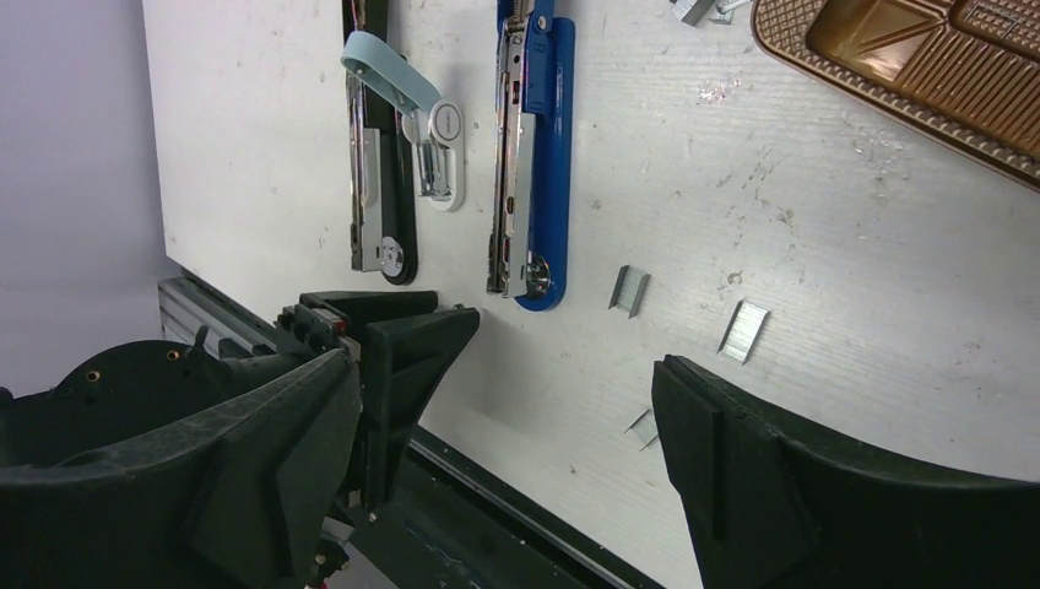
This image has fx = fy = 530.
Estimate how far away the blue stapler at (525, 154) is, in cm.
27.6
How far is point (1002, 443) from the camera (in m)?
0.187
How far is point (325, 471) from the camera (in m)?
0.121
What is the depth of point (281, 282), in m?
0.505
